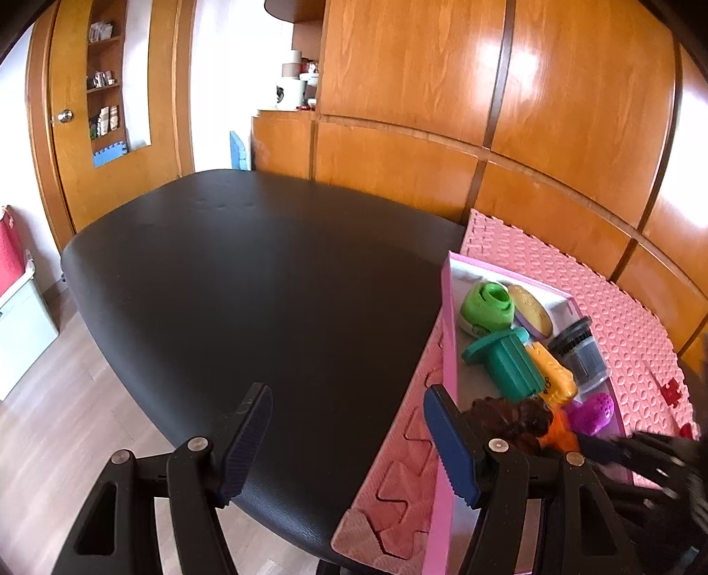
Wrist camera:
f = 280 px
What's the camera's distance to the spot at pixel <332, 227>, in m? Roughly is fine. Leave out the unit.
0.46
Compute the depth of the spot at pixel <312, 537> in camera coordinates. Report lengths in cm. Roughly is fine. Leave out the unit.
12
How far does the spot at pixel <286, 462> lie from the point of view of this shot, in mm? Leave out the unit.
165
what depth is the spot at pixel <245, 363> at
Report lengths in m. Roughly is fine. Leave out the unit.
0.23
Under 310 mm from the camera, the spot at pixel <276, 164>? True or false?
false
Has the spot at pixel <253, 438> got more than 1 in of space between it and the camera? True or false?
true
